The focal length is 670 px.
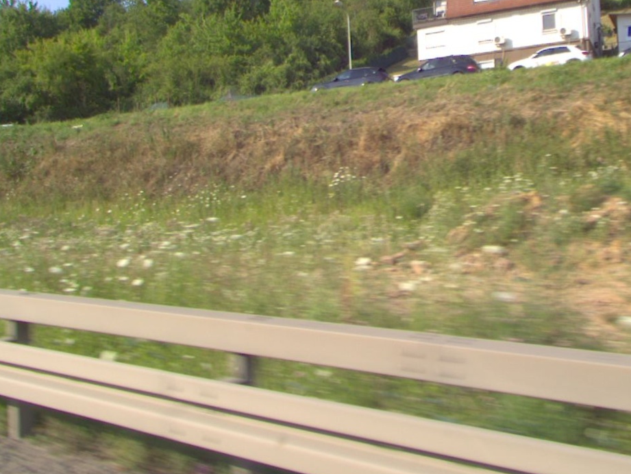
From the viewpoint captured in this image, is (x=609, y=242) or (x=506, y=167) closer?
(x=609, y=242)

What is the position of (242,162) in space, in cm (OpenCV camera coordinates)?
(-289, -293, 2763)

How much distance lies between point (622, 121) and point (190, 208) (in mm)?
15251

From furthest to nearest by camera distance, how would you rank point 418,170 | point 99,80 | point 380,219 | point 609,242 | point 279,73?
1. point 99,80
2. point 279,73
3. point 418,170
4. point 380,219
5. point 609,242

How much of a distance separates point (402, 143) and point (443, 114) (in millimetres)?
1825

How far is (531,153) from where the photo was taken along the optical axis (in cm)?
2043

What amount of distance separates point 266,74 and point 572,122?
3896 centimetres

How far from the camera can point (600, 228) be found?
10348 millimetres

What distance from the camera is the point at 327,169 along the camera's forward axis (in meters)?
25.2

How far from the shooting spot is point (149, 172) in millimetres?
29450

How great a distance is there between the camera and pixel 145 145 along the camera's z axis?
30.8 m

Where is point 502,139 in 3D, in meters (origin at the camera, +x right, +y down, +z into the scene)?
(6.39, -3.19, 22.33)

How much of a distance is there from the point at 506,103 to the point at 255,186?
10.1 metres

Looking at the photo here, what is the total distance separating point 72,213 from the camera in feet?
88.3

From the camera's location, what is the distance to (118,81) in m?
63.1

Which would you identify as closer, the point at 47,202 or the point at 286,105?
the point at 47,202

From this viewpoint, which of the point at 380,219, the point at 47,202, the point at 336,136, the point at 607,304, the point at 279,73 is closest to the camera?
the point at 607,304

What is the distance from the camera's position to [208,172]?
27.5m

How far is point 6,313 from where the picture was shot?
14.9 feet

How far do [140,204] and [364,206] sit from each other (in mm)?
9773

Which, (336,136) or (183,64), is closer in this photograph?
(336,136)

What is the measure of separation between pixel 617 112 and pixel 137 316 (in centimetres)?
1887

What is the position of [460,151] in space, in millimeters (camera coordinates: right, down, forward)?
(5069, -2882, 23031)
